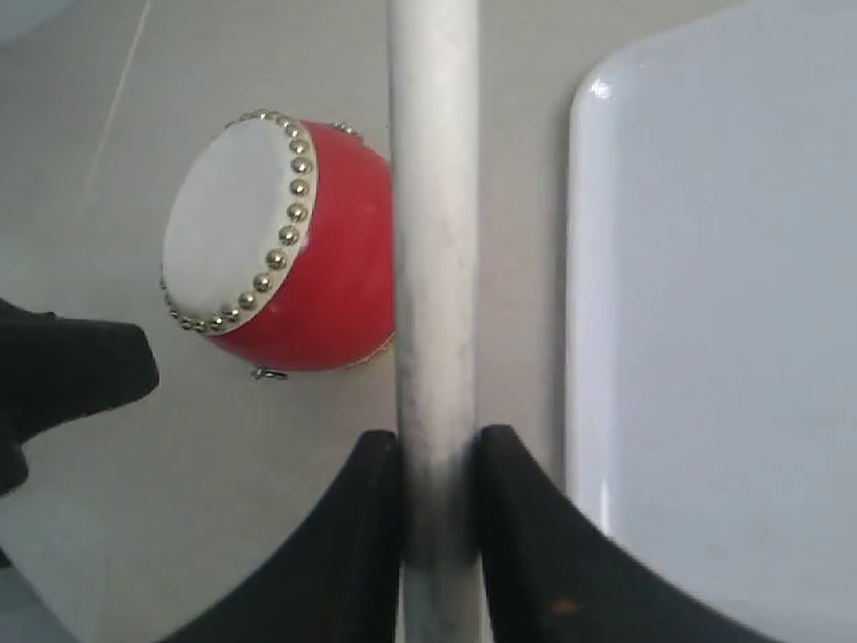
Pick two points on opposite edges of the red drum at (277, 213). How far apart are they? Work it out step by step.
True size ≈ 12.6 cm
Edge pixels: (277, 113), (277, 371)
Size in the image = 371 - 113 = 258 px
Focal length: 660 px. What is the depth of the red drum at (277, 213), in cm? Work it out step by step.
Distance from the camera = focal length · true size / size in the image = 660 · 12.6 / 258 = 32.2 cm
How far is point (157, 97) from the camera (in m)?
0.676
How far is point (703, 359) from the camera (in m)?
0.265
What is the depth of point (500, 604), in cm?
9.3
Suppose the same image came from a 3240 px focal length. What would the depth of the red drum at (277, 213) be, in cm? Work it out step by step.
Distance from the camera = focal length · true size / size in the image = 3240 · 12.6 / 258 = 158.2 cm
